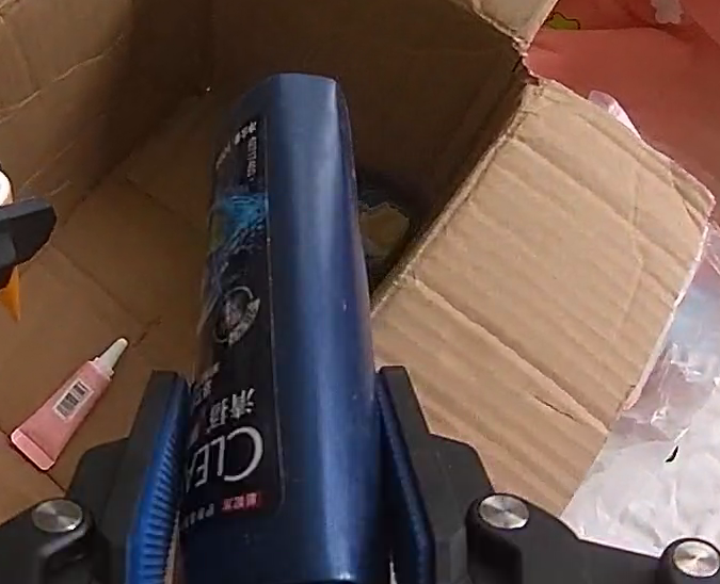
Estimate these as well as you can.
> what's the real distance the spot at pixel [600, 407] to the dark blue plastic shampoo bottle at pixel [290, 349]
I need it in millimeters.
120 millimeters.
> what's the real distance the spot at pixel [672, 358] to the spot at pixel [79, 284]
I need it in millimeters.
321 millimeters.
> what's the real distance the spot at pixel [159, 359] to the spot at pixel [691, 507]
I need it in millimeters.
313 millimeters.
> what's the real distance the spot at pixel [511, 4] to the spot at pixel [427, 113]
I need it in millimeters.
72 millimeters.
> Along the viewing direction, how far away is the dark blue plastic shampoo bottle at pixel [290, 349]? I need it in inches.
4.0 inches.
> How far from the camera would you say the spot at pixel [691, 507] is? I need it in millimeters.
338 millimeters.
